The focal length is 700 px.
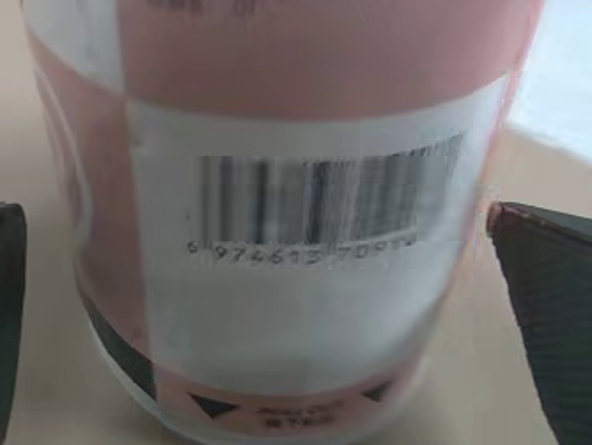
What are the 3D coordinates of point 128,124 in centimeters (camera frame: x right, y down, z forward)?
(-1.5, -0.9, 6.2)

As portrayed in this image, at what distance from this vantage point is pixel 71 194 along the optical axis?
0.08 m

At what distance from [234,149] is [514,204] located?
51mm

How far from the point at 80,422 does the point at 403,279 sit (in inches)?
2.03

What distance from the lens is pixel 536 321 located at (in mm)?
92

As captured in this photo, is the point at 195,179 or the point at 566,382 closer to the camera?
the point at 195,179

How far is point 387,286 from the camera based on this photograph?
0.08 meters

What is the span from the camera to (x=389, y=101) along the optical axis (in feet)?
0.20

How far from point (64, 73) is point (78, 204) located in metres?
0.02

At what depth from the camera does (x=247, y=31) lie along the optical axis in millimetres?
54

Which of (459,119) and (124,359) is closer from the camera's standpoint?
(459,119)

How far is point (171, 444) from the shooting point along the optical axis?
10.0 centimetres

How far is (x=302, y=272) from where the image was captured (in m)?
0.07

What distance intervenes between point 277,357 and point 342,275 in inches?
0.59

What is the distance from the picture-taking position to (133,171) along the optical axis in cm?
6.6

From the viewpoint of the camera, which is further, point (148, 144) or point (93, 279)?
point (93, 279)

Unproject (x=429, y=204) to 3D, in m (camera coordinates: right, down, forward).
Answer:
(0.013, -0.002, 0.072)

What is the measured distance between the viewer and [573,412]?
0.09m

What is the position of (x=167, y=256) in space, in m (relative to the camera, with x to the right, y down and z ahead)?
(-0.014, 0.004, 0.073)

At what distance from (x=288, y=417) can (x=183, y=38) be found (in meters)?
0.05
